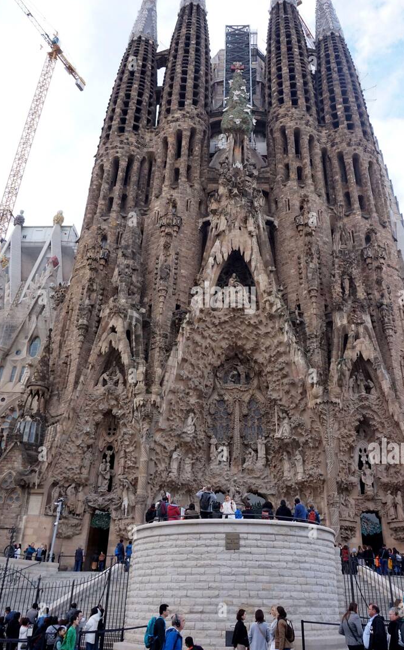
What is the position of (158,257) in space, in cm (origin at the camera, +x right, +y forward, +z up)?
(-256, 3226, 402)

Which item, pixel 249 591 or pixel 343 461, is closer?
pixel 249 591

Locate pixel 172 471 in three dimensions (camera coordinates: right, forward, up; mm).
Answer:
(-1368, 25326, -6837)

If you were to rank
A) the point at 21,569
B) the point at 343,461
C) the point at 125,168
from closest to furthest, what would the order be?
the point at 21,569 < the point at 343,461 < the point at 125,168

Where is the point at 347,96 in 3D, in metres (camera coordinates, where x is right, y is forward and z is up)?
(10.91, 40.19, 17.15)

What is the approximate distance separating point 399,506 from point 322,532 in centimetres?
1195

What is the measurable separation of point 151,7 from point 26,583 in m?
48.3

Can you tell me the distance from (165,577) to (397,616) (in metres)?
6.87

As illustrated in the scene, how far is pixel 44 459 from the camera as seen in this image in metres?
25.5

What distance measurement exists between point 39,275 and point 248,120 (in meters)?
26.6

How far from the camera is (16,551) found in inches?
861

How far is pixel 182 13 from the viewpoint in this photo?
1855 inches

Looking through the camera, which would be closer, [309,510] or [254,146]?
[309,510]

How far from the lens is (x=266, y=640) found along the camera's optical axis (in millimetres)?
8688

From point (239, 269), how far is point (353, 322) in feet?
25.7

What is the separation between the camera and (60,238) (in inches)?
2293

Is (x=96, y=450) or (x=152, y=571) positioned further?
(x=96, y=450)

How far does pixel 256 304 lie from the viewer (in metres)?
29.2

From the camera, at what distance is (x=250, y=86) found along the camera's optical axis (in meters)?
47.7

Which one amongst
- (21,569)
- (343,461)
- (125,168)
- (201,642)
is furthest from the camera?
(125,168)

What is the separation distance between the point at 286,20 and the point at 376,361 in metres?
33.3

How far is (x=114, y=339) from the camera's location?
92.1ft

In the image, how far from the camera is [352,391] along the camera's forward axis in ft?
89.3
